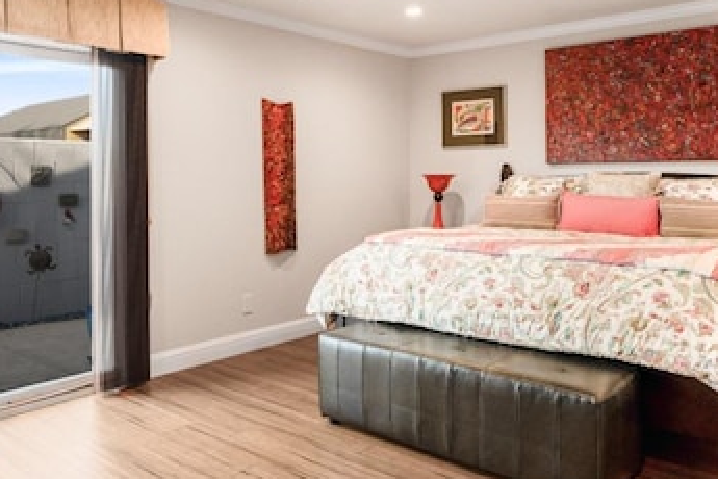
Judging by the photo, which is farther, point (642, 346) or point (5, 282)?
point (5, 282)

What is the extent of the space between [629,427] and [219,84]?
324 centimetres

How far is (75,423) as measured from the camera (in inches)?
131

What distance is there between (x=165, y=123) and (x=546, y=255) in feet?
8.20

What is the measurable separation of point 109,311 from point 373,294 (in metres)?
1.61

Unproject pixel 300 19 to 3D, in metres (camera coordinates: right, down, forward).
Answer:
(-0.47, -1.75, 4.81)

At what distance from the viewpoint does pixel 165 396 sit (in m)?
3.75

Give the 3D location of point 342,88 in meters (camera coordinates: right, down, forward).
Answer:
(-0.16, -1.32, 5.38)

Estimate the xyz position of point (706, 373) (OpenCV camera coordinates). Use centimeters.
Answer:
(130, 49, 254)

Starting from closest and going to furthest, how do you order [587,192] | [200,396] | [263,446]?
[263,446]
[200,396]
[587,192]

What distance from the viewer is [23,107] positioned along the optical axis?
14.4 ft

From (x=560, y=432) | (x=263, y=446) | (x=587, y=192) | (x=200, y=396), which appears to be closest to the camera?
(x=560, y=432)

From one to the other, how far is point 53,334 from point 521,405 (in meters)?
3.82

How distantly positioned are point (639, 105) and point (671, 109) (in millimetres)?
214

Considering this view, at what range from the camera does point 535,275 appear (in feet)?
10.0

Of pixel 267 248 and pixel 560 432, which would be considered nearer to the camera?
pixel 560 432

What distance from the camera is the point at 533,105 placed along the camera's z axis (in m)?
5.38

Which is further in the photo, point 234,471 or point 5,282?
point 5,282

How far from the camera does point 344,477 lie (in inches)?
110

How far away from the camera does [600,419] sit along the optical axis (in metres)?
2.47

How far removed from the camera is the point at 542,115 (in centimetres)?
535

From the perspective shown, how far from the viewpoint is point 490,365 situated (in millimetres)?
2782

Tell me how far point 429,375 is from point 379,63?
3.66 metres
